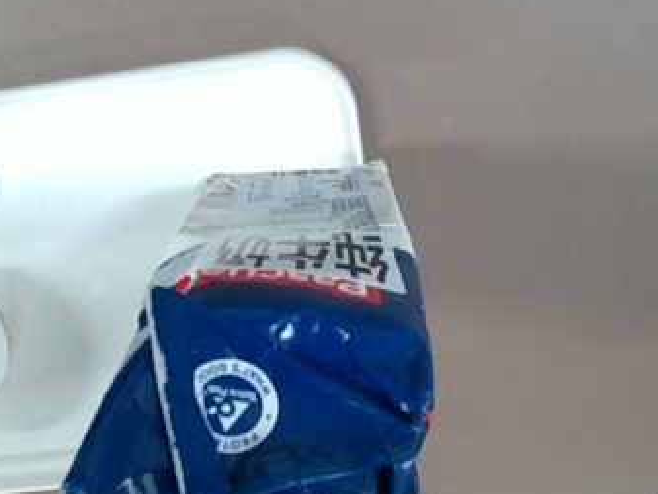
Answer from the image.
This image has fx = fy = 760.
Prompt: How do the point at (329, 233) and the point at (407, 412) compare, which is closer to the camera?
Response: the point at (407, 412)

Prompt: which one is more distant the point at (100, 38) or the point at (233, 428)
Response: the point at (100, 38)

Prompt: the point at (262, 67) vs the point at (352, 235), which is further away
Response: the point at (262, 67)

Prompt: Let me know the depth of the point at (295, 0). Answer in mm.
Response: approx. 368 mm

